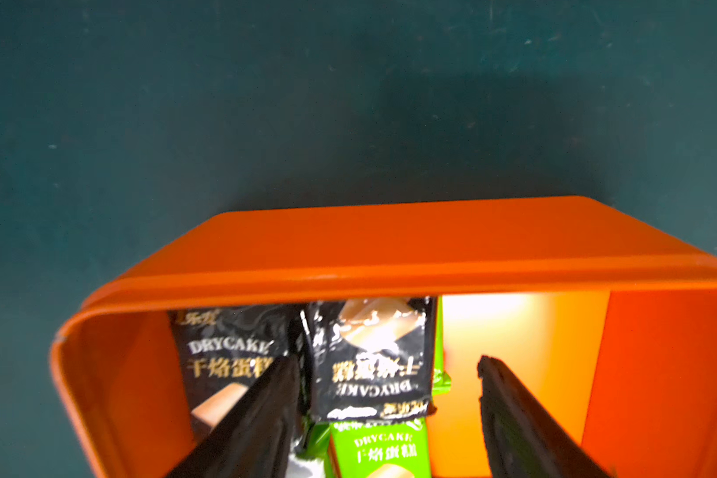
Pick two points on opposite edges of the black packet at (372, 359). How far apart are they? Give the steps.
True size ~ 4.2 cm
Opposite edges: (310, 360), (433, 359)
Size in pixels = sqrt((433 - 310)**2 + (360 - 359)**2) = 123 px
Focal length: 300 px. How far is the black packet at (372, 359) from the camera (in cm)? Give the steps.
Distance = focal length * true size / size in pixels = 300 * 4.2 / 123 = 10.2 cm
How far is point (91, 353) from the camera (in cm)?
7.9
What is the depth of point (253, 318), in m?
0.100
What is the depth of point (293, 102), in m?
0.111
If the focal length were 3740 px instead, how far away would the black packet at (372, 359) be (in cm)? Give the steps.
Distance = focal length * true size / size in pixels = 3740 * 4.2 / 123 = 127.7 cm
